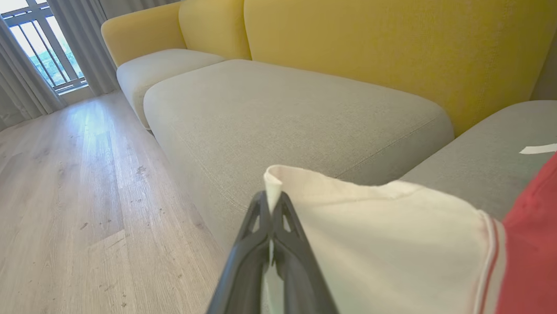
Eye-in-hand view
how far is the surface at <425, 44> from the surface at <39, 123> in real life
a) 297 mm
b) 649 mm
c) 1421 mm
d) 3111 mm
d
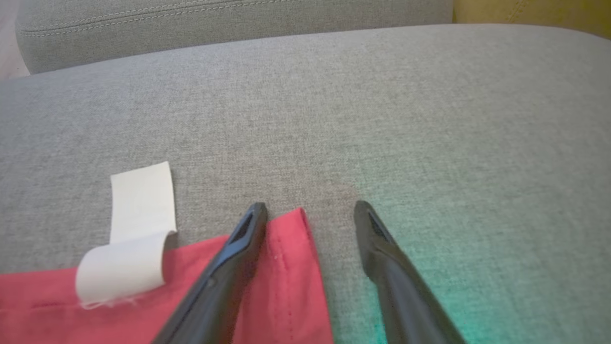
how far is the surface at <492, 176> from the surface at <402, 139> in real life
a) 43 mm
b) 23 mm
a
